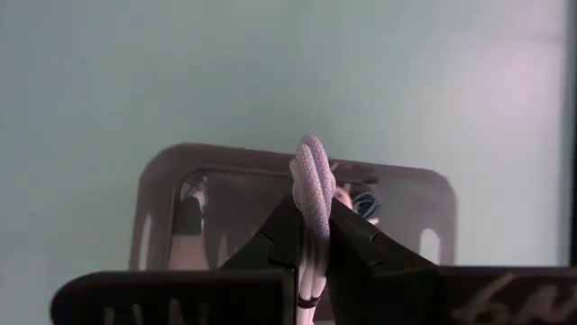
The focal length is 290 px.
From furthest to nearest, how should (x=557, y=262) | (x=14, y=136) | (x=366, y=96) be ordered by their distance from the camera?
(x=557, y=262)
(x=366, y=96)
(x=14, y=136)

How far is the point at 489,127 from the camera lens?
0.302 meters

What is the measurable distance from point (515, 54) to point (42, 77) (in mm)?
437

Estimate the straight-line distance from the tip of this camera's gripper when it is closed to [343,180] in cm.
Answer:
14.4

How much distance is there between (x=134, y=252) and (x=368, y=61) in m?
0.249

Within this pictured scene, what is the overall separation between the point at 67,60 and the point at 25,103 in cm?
4.0

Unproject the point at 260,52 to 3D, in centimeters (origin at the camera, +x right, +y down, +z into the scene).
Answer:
(-2.2, -8.9, 24.3)

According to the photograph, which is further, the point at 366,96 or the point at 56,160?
the point at 366,96

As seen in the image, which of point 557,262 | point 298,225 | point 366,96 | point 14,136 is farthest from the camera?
point 557,262

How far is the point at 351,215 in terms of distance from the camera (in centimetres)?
8.5

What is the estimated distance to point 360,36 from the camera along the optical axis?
26.6 cm

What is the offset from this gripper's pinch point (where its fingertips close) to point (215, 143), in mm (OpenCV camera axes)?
(-67, -31, 121)

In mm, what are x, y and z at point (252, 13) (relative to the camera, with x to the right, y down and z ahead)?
(-28, -121, 242)

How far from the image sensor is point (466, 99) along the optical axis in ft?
0.969

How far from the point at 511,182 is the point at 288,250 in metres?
0.338

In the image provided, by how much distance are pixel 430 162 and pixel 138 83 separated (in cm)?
26.4

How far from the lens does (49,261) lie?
199mm

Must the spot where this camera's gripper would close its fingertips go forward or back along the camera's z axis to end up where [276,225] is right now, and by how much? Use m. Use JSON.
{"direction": "back", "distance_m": 0.030}

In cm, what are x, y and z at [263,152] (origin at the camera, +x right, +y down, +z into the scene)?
(-1.9, -0.7, 24.0)

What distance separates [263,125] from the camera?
241 mm

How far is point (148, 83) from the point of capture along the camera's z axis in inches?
8.66

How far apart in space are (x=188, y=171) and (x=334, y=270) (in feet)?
0.559

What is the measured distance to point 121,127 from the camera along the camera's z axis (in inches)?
8.43

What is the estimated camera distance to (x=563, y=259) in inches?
12.66

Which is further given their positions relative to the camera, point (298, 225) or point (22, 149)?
point (22, 149)

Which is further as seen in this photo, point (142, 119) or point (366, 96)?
point (366, 96)

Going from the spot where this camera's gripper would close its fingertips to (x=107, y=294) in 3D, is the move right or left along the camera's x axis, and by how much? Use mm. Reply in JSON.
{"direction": "left", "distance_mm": 32}
